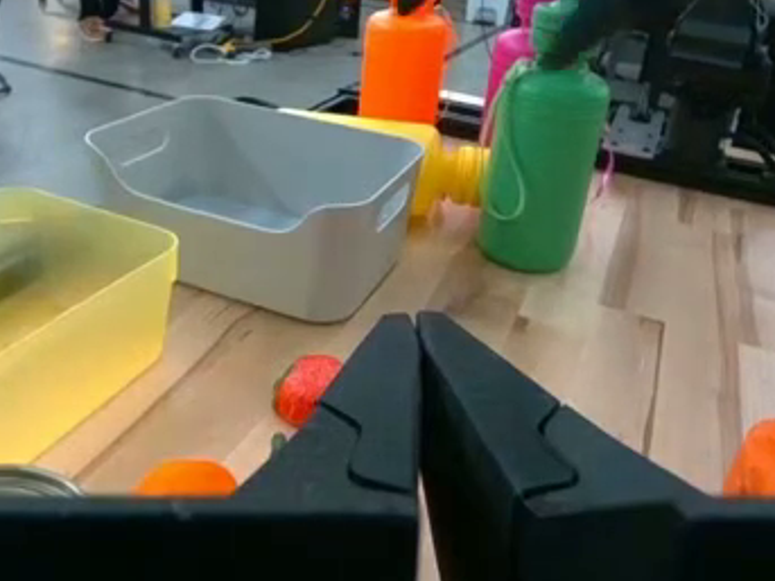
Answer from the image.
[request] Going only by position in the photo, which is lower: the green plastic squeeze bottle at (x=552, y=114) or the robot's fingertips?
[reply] In the photo, the robot's fingertips appear lower than the green plastic squeeze bottle at (x=552, y=114).
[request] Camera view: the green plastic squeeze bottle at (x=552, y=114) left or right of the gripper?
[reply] With respect to the fingers, the green plastic squeeze bottle at (x=552, y=114) is located on the right.
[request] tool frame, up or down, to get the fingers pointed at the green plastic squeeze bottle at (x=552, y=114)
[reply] In the tool frame, pointing straight at the green plastic squeeze bottle at (x=552, y=114) requires the gripper to move down.
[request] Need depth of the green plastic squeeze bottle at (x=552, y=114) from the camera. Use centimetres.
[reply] The green plastic squeeze bottle at (x=552, y=114) is at a depth of 46.8 centimetres.
